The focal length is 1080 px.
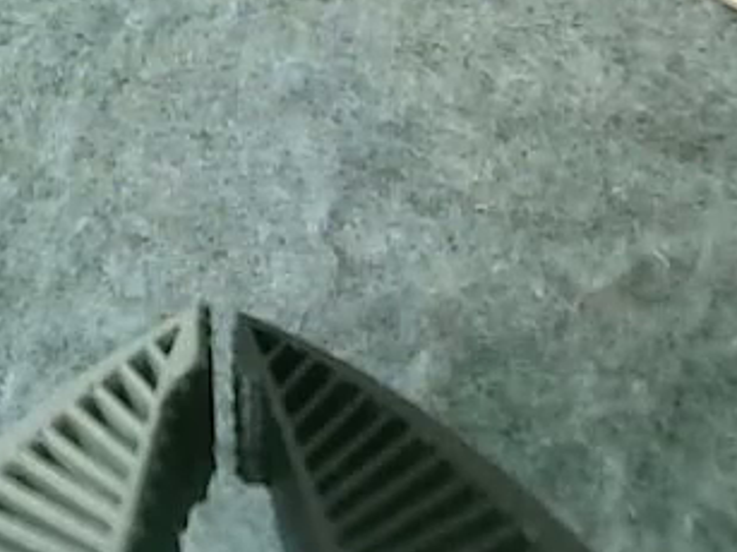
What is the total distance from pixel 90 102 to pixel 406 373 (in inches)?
3.09

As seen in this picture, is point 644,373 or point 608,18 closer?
point 644,373

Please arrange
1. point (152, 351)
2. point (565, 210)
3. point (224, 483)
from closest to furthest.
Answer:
point (152, 351) → point (224, 483) → point (565, 210)

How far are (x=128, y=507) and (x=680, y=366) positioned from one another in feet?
0.373

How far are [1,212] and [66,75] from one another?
0.030 m

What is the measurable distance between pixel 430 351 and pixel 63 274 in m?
0.065

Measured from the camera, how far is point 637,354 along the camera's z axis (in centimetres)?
18.5

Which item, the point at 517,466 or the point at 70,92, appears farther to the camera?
the point at 70,92

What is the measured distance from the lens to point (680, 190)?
0.196 m

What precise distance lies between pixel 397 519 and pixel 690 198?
0.389ft

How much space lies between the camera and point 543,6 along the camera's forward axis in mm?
212

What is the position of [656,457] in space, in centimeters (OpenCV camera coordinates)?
(4.5, 2.8, 17.9)

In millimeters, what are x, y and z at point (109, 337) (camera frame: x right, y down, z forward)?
(-44, 10, 184)

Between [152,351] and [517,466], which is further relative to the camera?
[517,466]

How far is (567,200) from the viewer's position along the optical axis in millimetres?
195

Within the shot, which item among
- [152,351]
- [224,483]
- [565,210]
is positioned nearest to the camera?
[152,351]

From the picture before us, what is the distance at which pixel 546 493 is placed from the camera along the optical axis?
0.176 meters

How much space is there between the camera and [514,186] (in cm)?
19.6

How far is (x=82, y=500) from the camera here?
97 mm

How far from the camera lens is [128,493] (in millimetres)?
98

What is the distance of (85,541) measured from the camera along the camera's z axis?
3.61 inches

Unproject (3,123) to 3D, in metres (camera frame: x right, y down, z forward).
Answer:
(-0.069, -0.028, 0.198)

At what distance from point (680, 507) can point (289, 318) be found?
0.224 ft
